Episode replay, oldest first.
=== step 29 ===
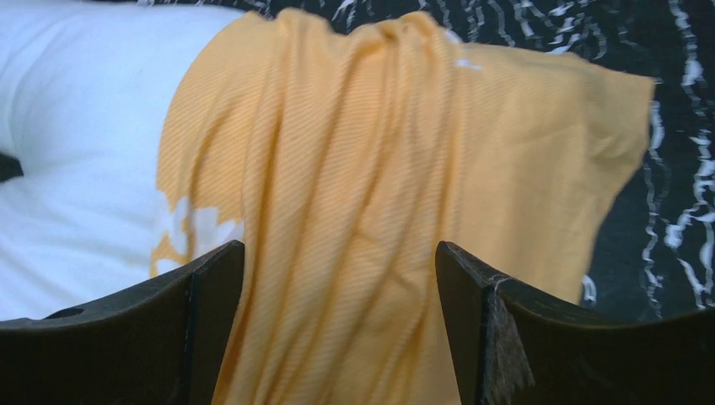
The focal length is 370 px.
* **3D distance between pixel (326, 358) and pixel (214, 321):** 2.7 in.
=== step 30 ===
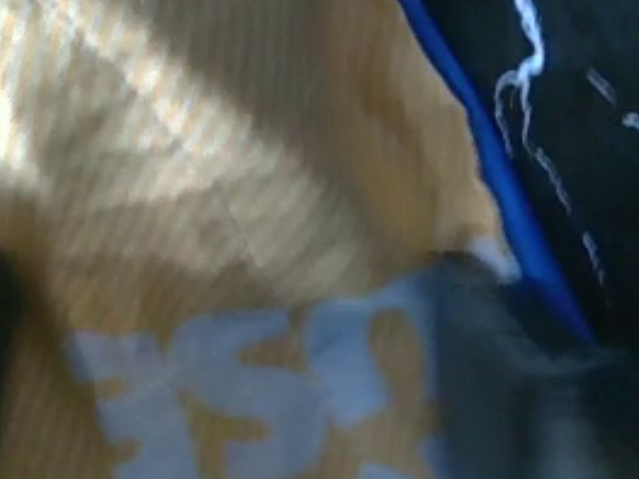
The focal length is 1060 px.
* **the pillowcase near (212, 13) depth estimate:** 4.5 in.
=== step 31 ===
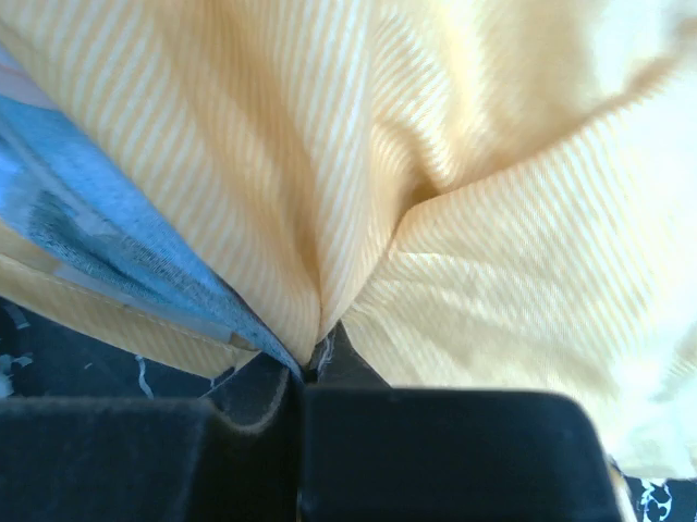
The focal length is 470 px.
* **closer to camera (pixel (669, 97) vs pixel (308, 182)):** Pixel (308, 182).
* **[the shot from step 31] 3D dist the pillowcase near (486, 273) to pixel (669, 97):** 4.0 in.
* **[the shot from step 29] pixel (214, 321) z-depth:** 4.5 in.
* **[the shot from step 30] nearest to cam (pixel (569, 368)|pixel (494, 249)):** Pixel (569, 368).
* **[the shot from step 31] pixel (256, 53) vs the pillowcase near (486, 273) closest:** Pixel (256, 53).
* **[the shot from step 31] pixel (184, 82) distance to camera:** 5.1 in.
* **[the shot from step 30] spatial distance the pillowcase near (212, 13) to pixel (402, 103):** 1.3 in.
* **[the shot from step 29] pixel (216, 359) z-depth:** 4.6 in.
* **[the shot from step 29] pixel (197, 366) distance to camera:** 4.0 in.
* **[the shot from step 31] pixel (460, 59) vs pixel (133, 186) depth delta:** 1.2 in.
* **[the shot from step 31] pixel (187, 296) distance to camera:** 5.6 in.
